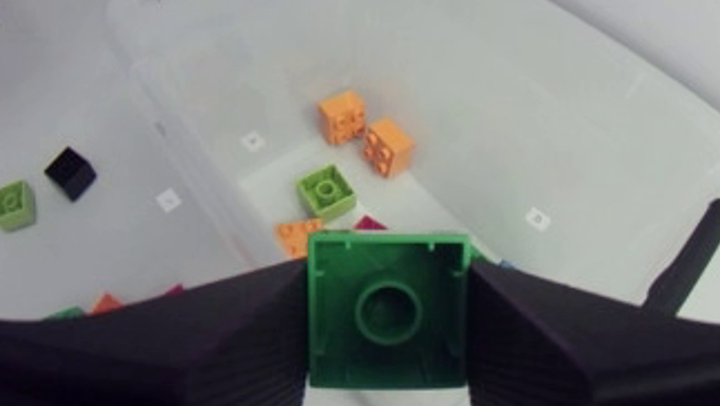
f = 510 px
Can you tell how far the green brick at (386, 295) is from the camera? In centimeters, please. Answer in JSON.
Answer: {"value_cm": 10.0}
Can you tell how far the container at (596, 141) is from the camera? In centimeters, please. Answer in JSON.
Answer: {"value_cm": 25.5}
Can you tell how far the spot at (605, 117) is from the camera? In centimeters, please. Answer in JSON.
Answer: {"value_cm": 24.3}
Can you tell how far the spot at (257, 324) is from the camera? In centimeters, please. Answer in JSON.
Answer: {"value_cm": 6.5}
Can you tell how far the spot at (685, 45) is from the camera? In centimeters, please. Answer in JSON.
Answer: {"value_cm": 44.3}
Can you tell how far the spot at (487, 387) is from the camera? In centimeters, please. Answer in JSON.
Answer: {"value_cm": 8.0}
